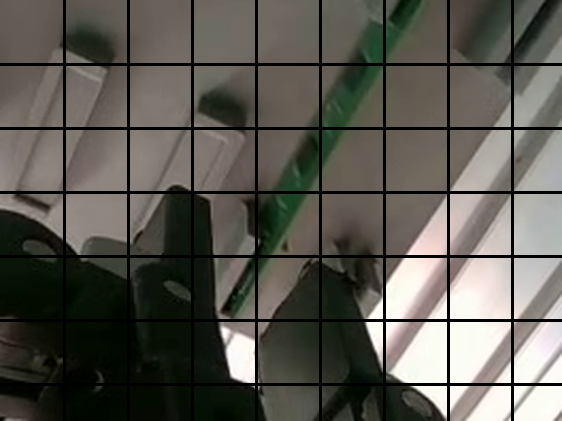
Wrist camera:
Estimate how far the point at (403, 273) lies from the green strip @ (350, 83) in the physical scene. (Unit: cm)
8.1 centimeters
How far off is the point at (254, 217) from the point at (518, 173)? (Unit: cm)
9.2 centimeters
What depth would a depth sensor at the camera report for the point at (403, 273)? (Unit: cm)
31.6 centimeters
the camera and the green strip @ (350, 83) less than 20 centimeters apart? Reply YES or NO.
NO
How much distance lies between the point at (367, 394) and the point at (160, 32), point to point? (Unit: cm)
17.0 centimeters
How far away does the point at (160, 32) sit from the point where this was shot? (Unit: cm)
26.7 centimeters
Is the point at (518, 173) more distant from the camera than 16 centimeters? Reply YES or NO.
YES
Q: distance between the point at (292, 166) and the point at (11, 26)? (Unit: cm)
9.9 centimeters
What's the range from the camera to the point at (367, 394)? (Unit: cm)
12.8 centimeters
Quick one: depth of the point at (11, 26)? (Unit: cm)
26.4 centimeters
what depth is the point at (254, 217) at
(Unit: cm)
28.7 centimeters
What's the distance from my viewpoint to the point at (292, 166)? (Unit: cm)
28.2 centimeters
